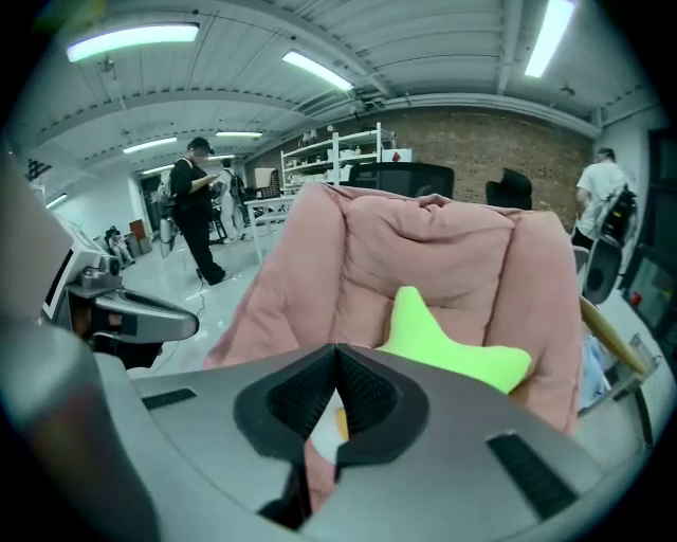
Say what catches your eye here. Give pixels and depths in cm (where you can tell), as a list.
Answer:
- green star [450, 348]: 20.6 cm
- person [195, 206]

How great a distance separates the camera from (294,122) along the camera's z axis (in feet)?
11.076

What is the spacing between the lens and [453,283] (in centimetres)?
27.4

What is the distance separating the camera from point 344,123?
2.990 meters

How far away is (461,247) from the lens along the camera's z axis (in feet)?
0.854

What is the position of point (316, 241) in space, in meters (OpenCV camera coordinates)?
(-0.048, -0.053, 0.328)

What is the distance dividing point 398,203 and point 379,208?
4.2 centimetres

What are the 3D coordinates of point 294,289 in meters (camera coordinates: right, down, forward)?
(-0.087, 0.043, 0.299)

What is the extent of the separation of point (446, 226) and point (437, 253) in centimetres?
5.6

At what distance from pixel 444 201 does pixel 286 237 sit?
0.351m

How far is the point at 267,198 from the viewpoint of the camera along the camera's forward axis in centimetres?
154.9

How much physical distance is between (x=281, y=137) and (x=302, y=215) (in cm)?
584.8

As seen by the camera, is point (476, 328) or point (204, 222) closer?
point (476, 328)

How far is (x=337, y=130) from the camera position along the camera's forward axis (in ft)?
10.386

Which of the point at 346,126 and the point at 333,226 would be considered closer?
the point at 333,226

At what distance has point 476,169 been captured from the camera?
1958mm

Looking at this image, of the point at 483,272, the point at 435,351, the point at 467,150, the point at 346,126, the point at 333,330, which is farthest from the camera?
the point at 346,126

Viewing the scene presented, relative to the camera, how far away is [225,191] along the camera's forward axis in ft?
7.942
